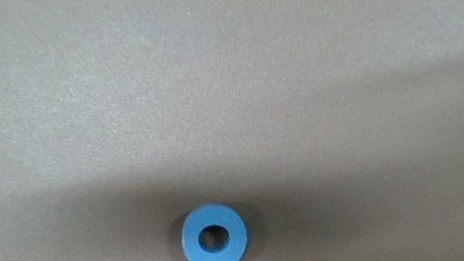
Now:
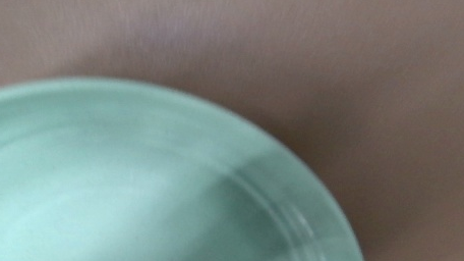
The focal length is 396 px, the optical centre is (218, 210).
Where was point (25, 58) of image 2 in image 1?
out of view
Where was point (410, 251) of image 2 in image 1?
out of view
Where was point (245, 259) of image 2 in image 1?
out of view
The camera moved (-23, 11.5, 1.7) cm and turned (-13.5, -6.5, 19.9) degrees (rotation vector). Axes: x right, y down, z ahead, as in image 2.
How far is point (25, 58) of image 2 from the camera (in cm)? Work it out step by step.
Match in image 1: out of view, so can't triangulate
Depth by eye: about 13.4 cm
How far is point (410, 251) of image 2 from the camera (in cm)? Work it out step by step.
Match in image 1: out of view, so can't triangulate
Depth by eye: about 17.3 cm
